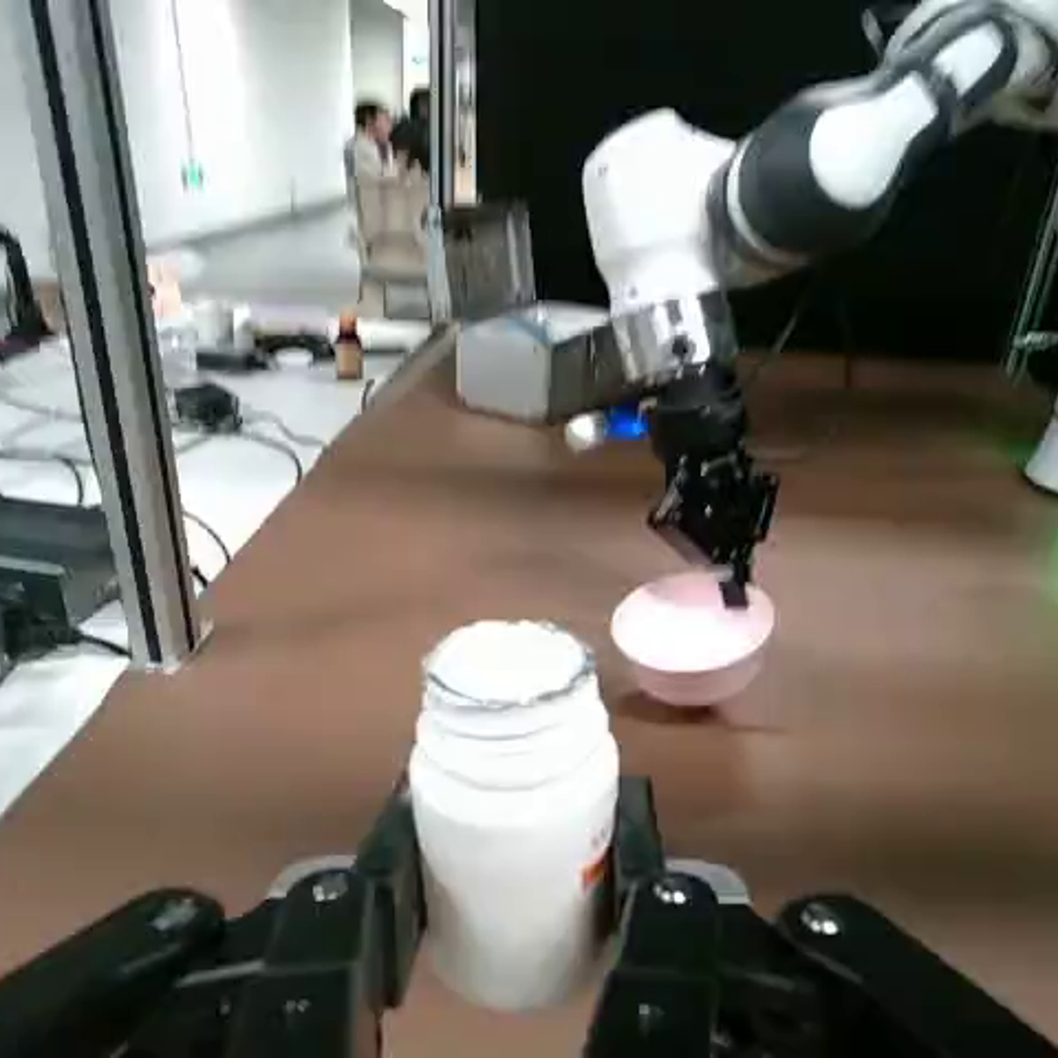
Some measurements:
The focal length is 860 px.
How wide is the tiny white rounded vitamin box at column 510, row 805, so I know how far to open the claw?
Around 0.030 metres, I'd say.

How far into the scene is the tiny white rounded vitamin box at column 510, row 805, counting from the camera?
The camera is 0.123 metres from the tiny white rounded vitamin box at column 510, row 805.

